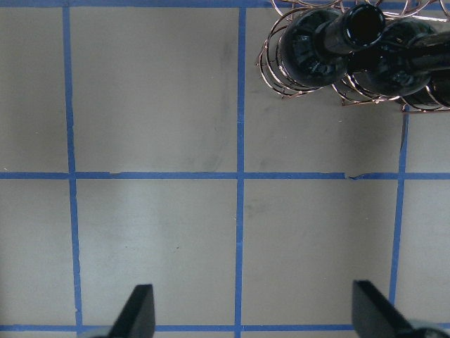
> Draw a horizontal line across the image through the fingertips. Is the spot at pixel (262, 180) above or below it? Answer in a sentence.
The spot at pixel (262, 180) appears above the fingertips in the image.
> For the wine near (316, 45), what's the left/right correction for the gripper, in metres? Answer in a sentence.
The lateral move that lines the hand up with the wine near (316, 45) is 0.063 m right.
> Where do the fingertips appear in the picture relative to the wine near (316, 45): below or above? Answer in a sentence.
In the picture, the fingertips are below the wine near (316, 45).
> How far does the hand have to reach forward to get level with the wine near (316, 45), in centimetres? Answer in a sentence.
Moving straight along its axis, the tool tip reaches the level of the wine near (316, 45) after 12.6 cm.
